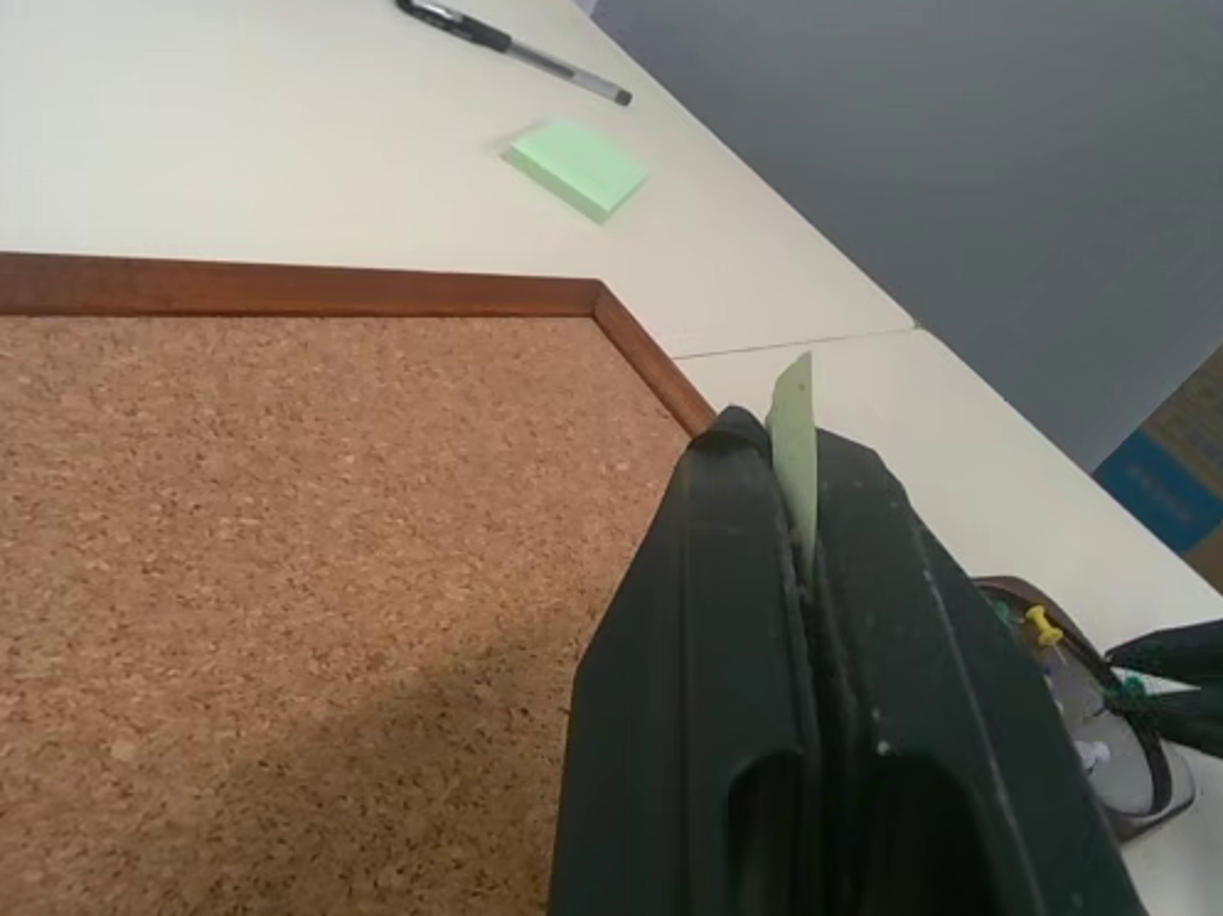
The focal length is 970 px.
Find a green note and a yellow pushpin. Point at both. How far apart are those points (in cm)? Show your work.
Green note: at (567, 158), depth ≈ 45.5 cm
Yellow pushpin: at (1051, 638), depth ≈ 32.5 cm
Difference across the image ≈ 26.2 cm
Depth difference = 45.5 − 32.5 = 13.0 cm
Distance = √(difference across the image² + depth difference²) = √(26.2² + 13.0²) = 29.2 cm
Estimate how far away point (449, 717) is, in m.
0.18
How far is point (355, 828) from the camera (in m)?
0.15
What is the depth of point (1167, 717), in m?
0.28
